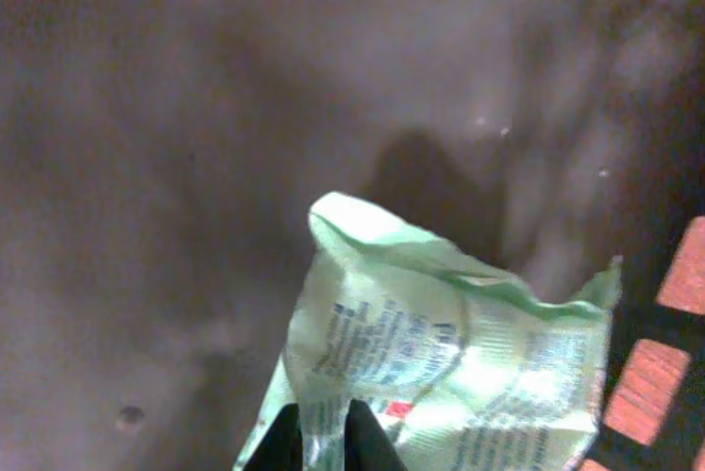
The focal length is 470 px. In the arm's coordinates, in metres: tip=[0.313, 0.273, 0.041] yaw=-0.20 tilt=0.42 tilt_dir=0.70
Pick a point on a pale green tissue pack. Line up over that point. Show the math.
Pale green tissue pack: at (424, 334)
Spot straight below the gripper: (300, 383)
Error right in the picture ≈ 0.018 m
Error up in the picture ≈ 0.020 m
Picture right, in the arm's axes = (cos(yaw), sin(yaw)) = (cos(-0.20), sin(-0.20)) = (0.980, -0.199)
Picture up, in the arm's axes = (-sin(yaw), cos(yaw)) = (0.199, 0.980)
Move = error right × picture right + error up × picture up = 0.018 × (0.980, -0.199) + 0.020 × (0.199, 0.980) = (0.022, 0.016) m
Goal = tip + move = (0.313, 0.273) + (0.022, 0.016) = (0.335, 0.289) m
Distance to move = √(0.022² + 0.016²) = 0.027 m
Already lined up (within 0.02 m)? 0.027 ≥ 0.02, so no
